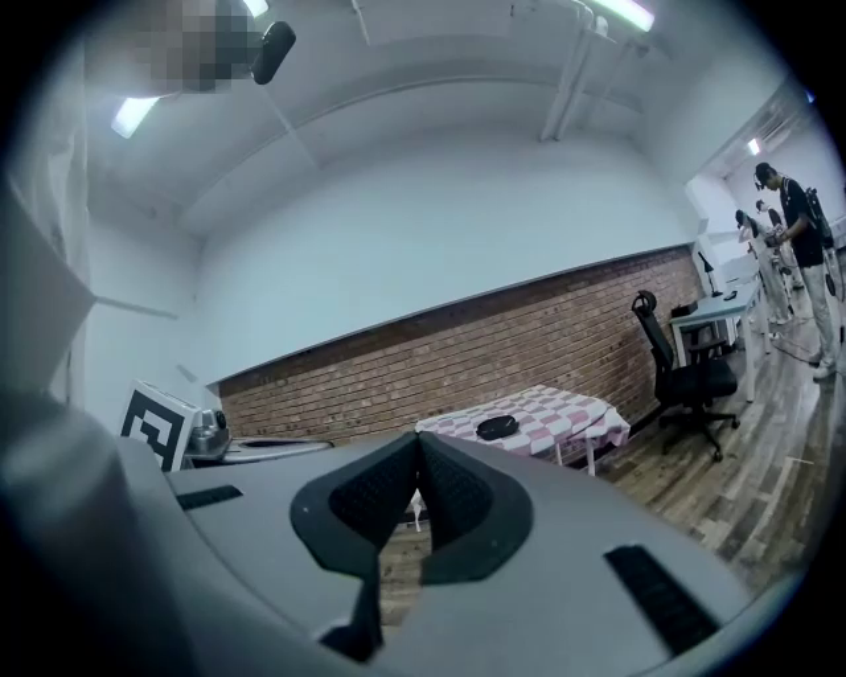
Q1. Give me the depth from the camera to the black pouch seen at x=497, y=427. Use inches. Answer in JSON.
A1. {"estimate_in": 29.1}

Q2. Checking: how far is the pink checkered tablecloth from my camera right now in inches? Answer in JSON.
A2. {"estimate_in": 28.0}

